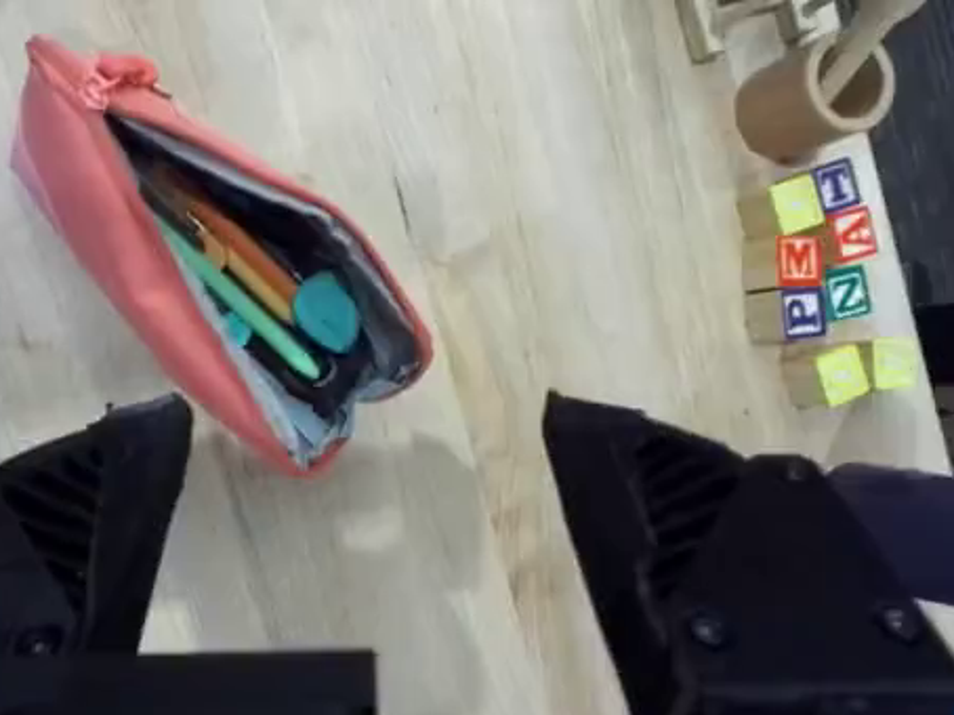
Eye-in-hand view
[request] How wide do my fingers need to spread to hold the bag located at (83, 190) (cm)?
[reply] 9.0 centimetres
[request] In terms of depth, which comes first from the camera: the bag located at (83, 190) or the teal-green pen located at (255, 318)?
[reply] the bag
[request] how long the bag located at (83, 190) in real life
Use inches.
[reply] 8.3 inches
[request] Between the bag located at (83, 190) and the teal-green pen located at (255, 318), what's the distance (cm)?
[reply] 9.7 centimetres
